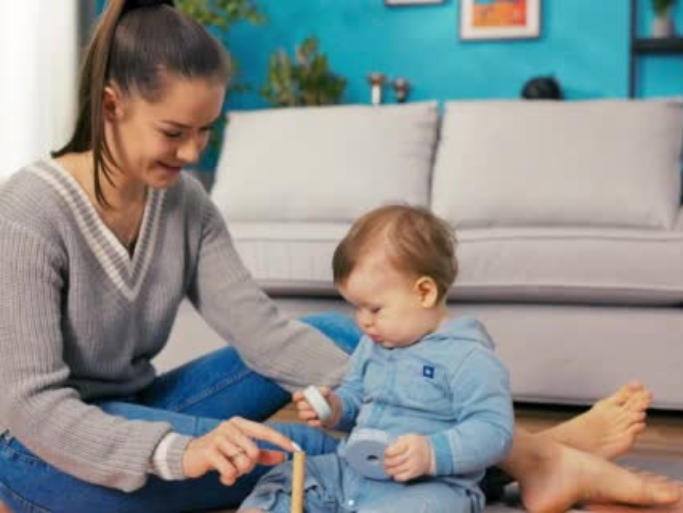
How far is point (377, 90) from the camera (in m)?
4.36
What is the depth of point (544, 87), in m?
4.11
